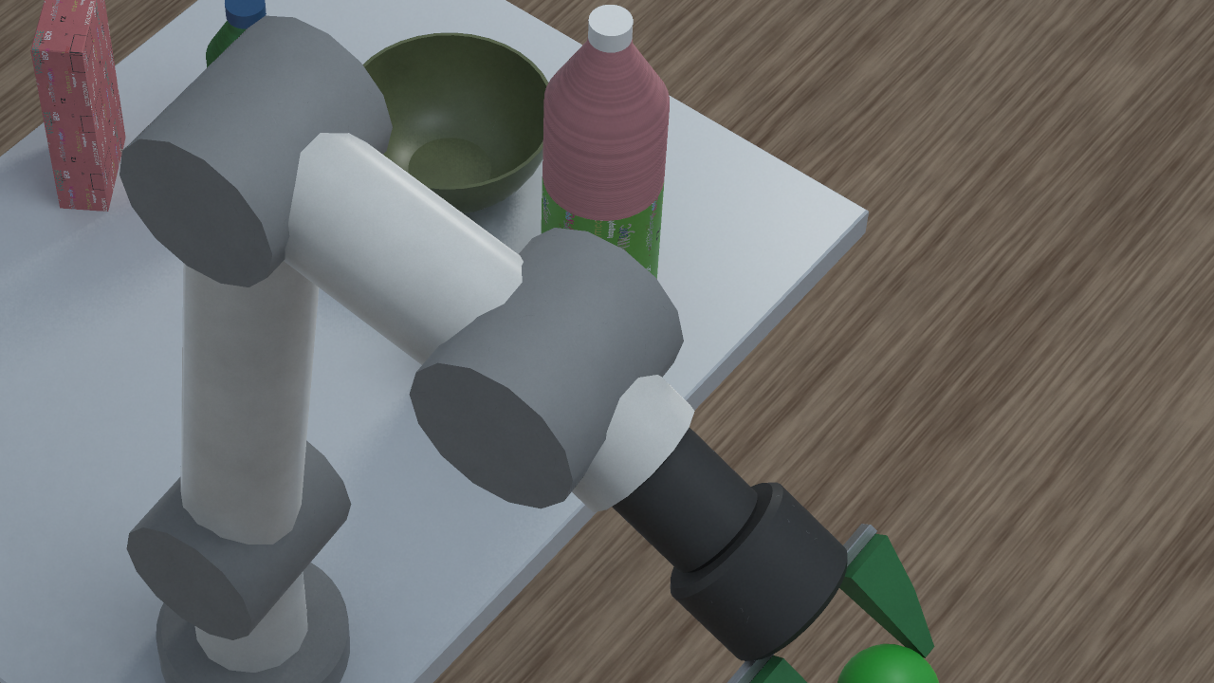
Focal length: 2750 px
### Could you tell me how far apart the point at column 470, row 149 and the bowl at column 462, row 115 really are? Answer in m. Just the number.
0.03

### Can you estimate how far the bottle at column 607, row 141 is from the box at column 79, row 101? Answer in m. Just the number.
0.43

### Estimate depth: the bowl at column 462, row 115. Answer in m. Just the number.
2.21

### What's the depth of the box at column 79, row 101 in this frame? Answer in m. Just the number.
2.05

### The bottle at column 607, row 141 is how far from the camera? Answer in m. Just the number.
1.89

### What is the distance between the camera and the point at column 236, row 49? Answer in m. Just the number.
1.46

